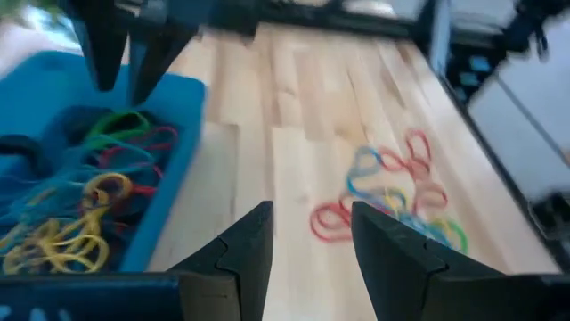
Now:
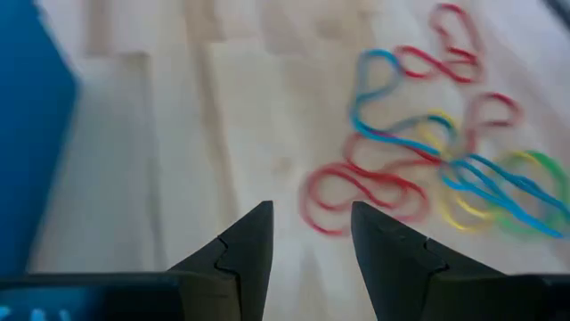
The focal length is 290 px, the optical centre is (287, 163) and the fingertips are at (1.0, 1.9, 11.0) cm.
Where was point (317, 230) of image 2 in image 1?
[319, 237]
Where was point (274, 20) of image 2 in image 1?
[312, 120]
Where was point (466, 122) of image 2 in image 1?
[414, 199]
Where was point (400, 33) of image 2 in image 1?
[384, 143]
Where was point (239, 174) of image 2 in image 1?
[278, 199]
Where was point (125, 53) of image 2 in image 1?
[226, 124]
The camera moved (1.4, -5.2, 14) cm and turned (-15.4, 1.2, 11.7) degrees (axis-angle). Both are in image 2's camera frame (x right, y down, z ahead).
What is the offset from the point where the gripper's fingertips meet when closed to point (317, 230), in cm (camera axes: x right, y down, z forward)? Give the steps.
In image 1: (319, 237)
Lens distortion: small
Corrected for the turn = (319, 237) rotated by (15.4, -1.2, -11.7) degrees = (318, 151)
Parallax in y = 151 - 230 = -79 px
Pixels from centre = 151 - 163 = -12 px
Depth = (focal length * move down - pixels from centre * move ahead) / parallax = (290 * (-5.2) - (-12) * 14) / (-79) = (-1508 - (-168)) / (-79) = -1340 / (-79) = 17.0 cm
Right of the camera = (x - centre x) * depth / focal length = (317 - 287) * 17.0 / 290 = 1.8 cm
Down from the camera = (y - centre y) * depth / focal length = (230 - 163) * 17.0 / 290 = 3.9 cm
From the fingertips = (right, down, depth) - fingertips = (1.8, 3.9, 17.0) - (1.0, 1.9, 11.0) = (0.8, 2.0, 6.0) cm
Would the fingertips close on that exact spot? no
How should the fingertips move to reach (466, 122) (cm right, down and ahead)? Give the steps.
In image 1: (414, 199)
Lens distortion: small
Corrected for the turn = (414, 199) rotated by (15.4, -1.2, -11.7) degrees = (405, 95)
Parallax in x = 405 - 466 = -61 px
Pixels from centre = 405 - 287 = 118 px
Depth = (focal length * move right - pixels from centre * move ahead) / parallax = (290 * 1.4 - 118 * 14) / (-61) = (406 - 1652) / (-61) = -1246 / (-61) = 20.4 cm
Right of the camera ~ 12.8 cm
Down from the camera ~ -2.9 cm
From the fingertips = (right, down, depth) - fingertips = (12.8, -2.9, 20.4) - (1.0, 1.9, 11.0) = (11.8, -4.8, 9.4) cm
Would the fingertips close on that exact spot? no
